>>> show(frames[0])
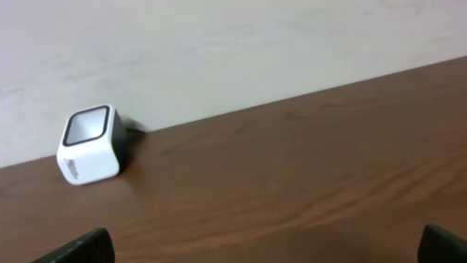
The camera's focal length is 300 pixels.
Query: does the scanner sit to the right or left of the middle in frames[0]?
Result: left
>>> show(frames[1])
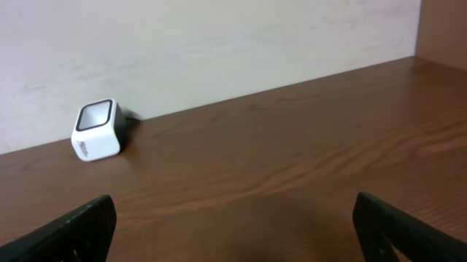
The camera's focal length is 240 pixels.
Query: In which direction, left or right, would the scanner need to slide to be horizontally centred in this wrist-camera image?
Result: right
